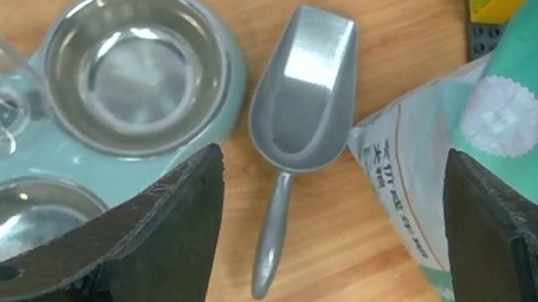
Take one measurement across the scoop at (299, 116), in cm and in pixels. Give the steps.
Real span ≈ 21.9 cm
Edges: (252, 278), (330, 13)
Span in pixels = √((330 − 252)² + (278 − 13)²) = 276 px
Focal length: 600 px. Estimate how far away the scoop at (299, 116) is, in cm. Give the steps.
Distance from the camera = focal length × real span / span in pixels = 600 × 21.9 / 276 = 47.6 cm
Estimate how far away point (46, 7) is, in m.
0.48
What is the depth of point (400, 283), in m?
0.49
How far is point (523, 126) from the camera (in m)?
0.28
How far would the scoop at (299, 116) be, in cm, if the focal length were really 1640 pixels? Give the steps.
Distance from the camera = focal length × real span / span in pixels = 1640 × 21.9 / 276 = 130.1 cm
